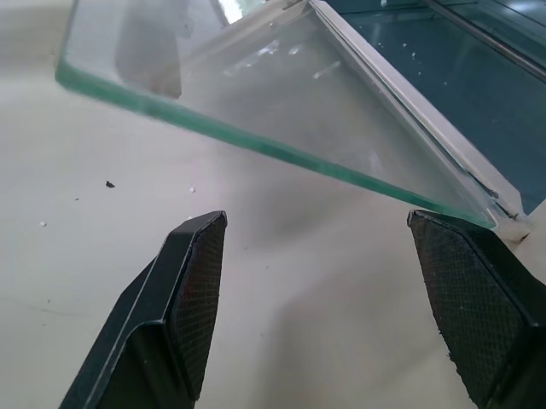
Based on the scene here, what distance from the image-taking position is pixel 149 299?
0.202ft

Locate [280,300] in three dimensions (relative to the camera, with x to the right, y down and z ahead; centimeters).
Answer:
(0.5, 3.9, 13.6)

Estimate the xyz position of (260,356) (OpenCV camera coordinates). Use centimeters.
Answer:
(-0.3, 5.5, 12.1)

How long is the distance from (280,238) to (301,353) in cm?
5.2

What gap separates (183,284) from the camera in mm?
64

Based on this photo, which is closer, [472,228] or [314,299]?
[472,228]

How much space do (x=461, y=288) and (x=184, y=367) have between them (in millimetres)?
60

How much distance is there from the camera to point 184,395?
2.56 inches

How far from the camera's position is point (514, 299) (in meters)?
0.058

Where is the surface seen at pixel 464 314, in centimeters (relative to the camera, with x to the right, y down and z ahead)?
(4.2, 2.4, 7.1)

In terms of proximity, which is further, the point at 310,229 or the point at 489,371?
the point at 310,229

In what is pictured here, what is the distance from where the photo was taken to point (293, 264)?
0.147m

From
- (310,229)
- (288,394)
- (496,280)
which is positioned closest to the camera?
(496,280)

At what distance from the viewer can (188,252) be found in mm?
71

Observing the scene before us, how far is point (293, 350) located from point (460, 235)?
76mm

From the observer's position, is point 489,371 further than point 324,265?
No

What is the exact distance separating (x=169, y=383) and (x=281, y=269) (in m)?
0.087

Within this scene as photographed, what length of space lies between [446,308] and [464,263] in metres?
0.014

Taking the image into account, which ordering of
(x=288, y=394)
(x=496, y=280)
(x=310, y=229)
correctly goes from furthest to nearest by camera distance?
(x=310, y=229) > (x=288, y=394) > (x=496, y=280)

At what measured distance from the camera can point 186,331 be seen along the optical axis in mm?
64

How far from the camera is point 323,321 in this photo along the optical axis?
0.130m

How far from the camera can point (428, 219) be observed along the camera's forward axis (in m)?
0.089
